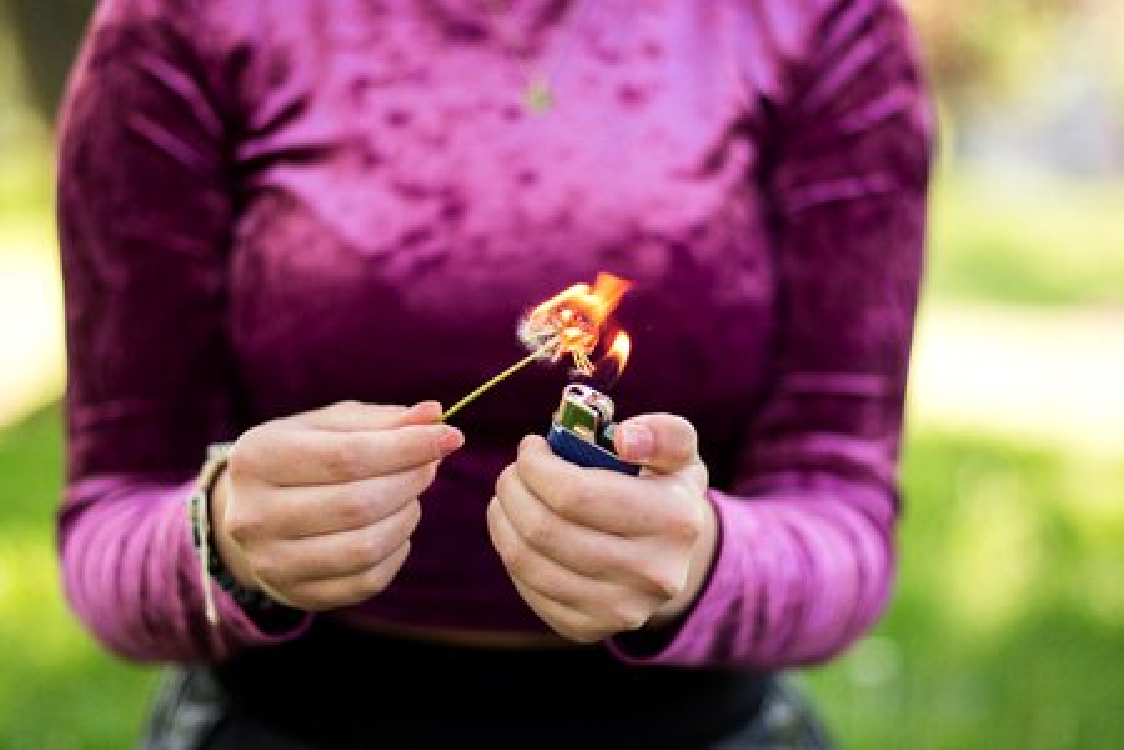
> The surface at (x=867, y=486) — depth? [meters]
1.096 m
> What depth would a depth sensor at the camera report for the dark blue lighter? [meters]
0.845 m
> camera to the black beaded bracelet distance pls
[meters]
0.956 m
